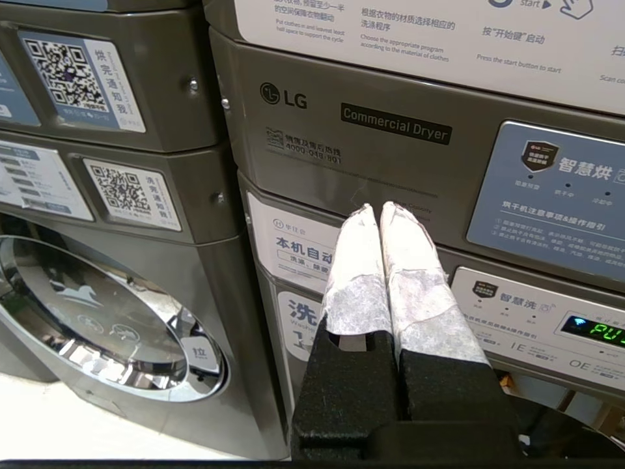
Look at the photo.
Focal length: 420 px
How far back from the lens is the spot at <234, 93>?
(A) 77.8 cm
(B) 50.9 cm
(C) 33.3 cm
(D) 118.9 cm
(C) 33.3 cm
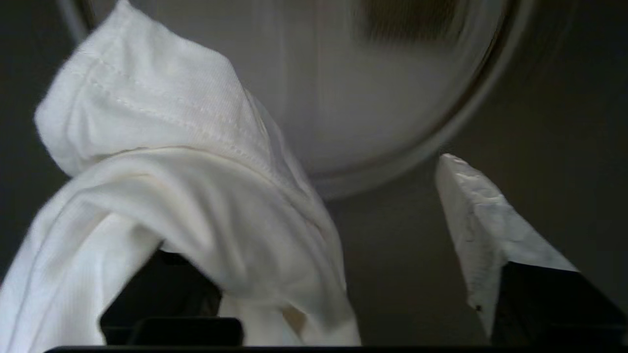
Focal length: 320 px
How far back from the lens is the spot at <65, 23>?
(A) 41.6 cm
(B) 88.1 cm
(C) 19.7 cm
(A) 41.6 cm
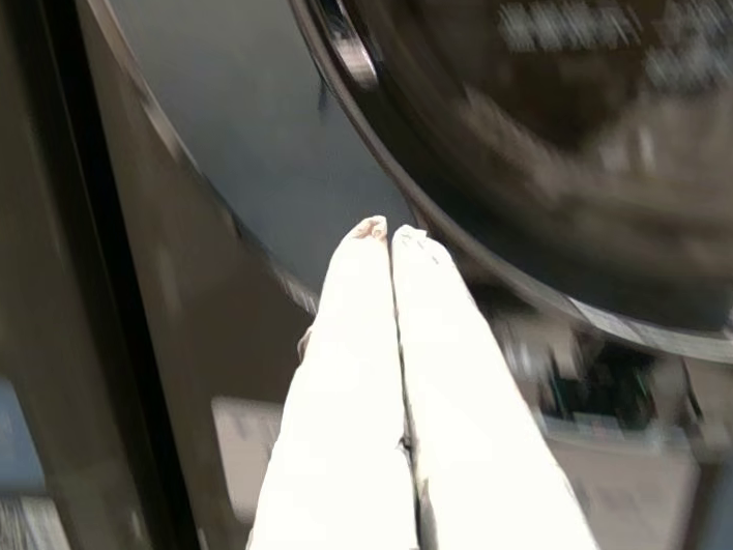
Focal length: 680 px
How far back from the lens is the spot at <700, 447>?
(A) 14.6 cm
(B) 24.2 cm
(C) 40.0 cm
(C) 40.0 cm
